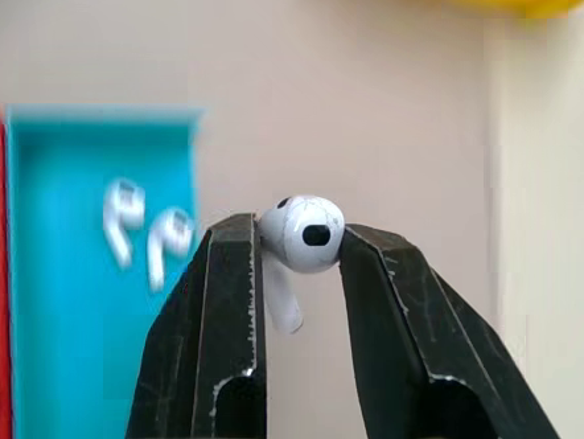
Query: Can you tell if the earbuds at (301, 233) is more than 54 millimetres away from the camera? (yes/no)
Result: yes
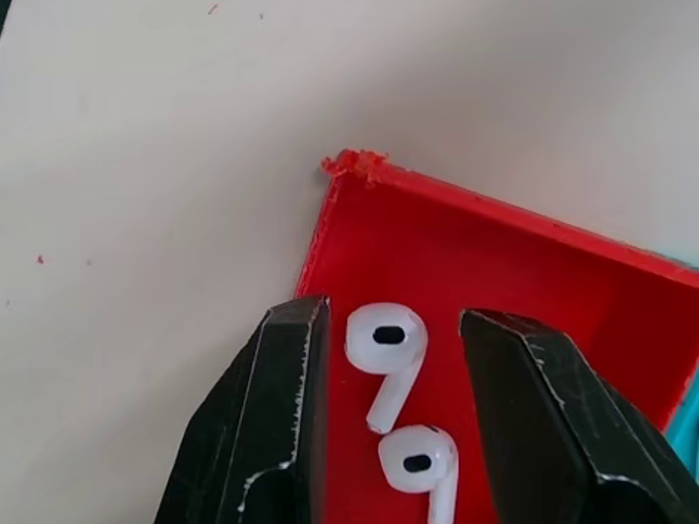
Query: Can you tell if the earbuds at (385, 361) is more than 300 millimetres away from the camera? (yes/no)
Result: no
